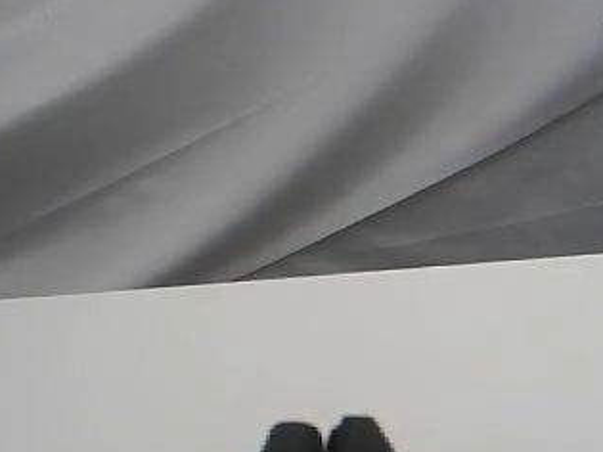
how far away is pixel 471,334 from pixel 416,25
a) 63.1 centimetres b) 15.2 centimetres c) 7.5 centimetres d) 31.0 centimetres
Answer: a
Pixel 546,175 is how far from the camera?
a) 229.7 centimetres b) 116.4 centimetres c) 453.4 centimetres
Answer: b
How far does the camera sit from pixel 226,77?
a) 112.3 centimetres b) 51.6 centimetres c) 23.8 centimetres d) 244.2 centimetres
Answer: a
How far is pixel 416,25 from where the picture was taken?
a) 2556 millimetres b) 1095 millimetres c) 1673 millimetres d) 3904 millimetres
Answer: b
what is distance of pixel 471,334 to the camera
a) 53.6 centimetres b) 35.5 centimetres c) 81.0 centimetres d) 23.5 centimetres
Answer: a
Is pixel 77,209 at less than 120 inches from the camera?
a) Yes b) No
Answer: a
